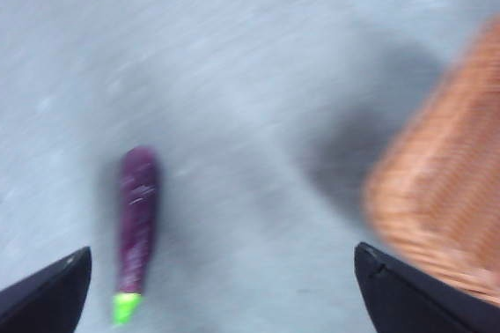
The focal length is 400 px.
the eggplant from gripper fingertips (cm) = 26.3
